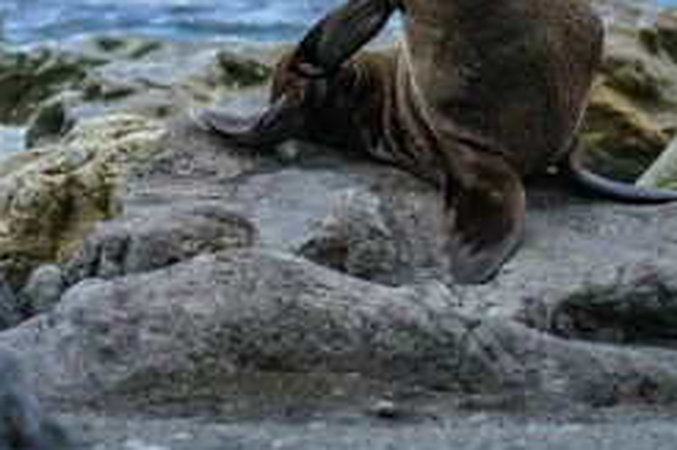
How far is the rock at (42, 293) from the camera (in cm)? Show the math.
Opposite edges: (58, 265), (25, 316)
True size ≈ 25.4 cm
Size in the image = √((58 - 25)² + (316 - 265)²) = 61 px
Focal length ≈ 2100 px
Depth = focal length · true size / size in the image = 2100 · 25.4 / 61 = 874.4 cm
